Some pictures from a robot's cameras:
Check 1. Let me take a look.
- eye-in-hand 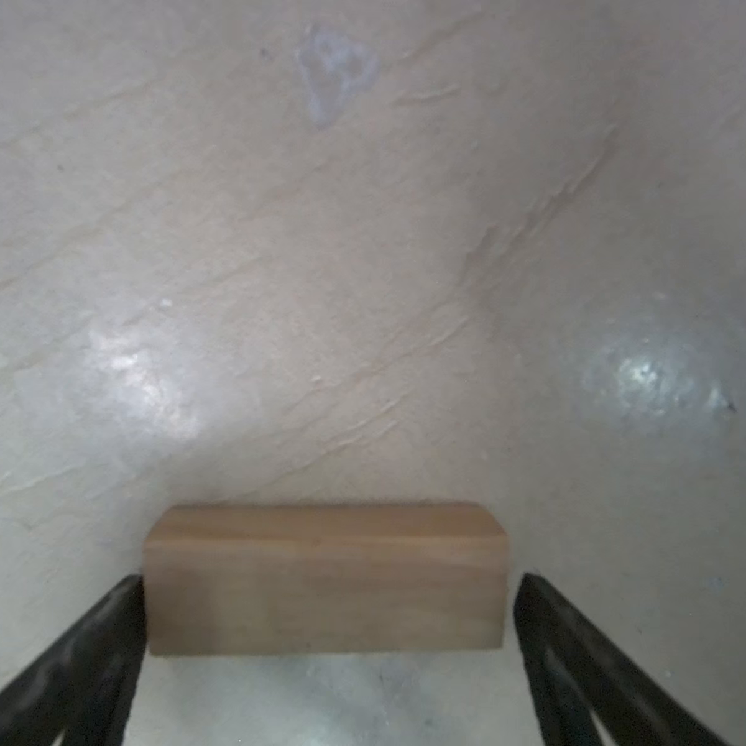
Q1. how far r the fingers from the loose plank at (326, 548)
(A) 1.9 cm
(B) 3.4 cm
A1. A

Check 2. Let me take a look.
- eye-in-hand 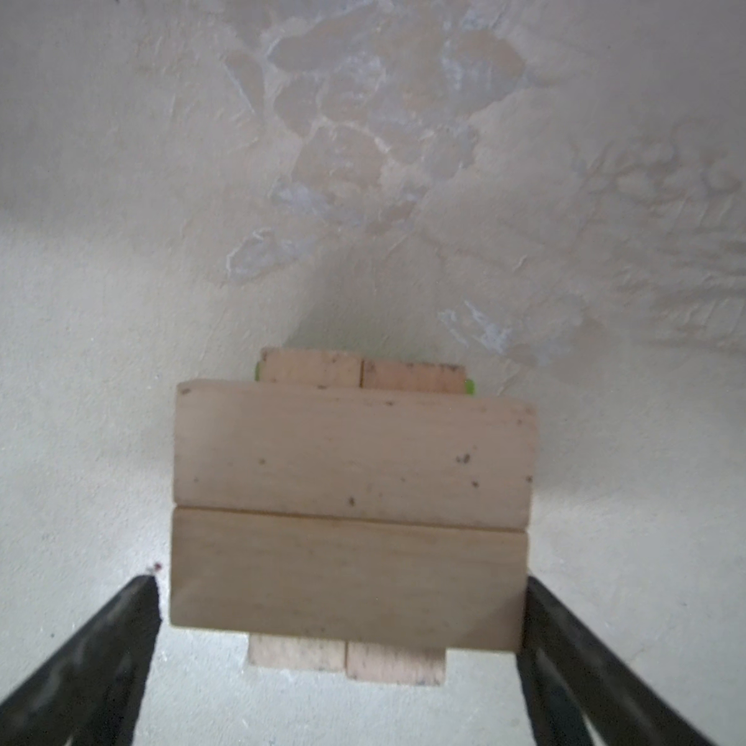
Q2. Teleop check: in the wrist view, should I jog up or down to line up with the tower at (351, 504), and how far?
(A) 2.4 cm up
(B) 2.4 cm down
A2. A

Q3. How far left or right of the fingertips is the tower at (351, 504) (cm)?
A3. 0.5 cm right

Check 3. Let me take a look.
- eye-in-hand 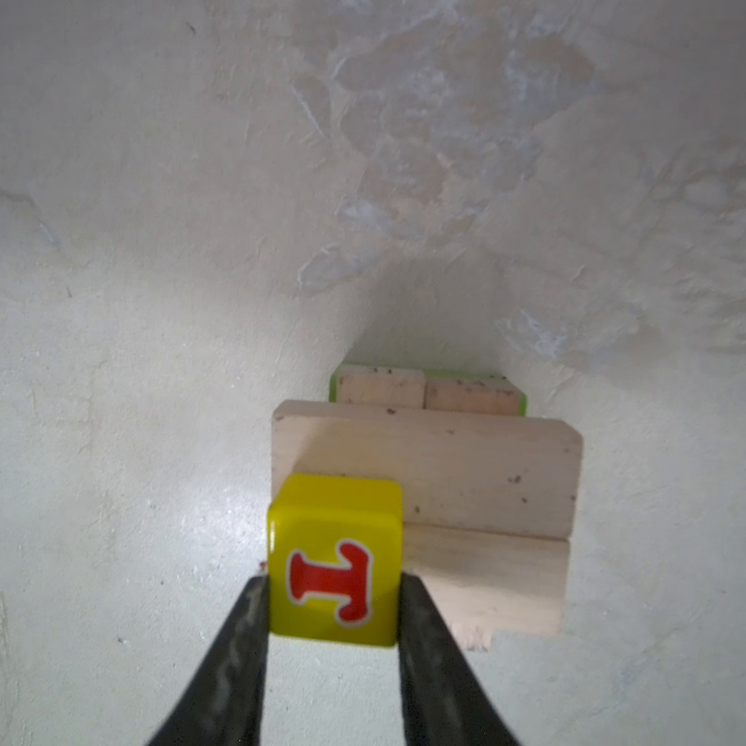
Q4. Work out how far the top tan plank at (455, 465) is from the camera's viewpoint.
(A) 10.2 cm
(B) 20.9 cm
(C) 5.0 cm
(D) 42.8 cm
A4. A

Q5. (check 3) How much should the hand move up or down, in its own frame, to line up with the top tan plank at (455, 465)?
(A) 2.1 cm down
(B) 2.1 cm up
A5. B

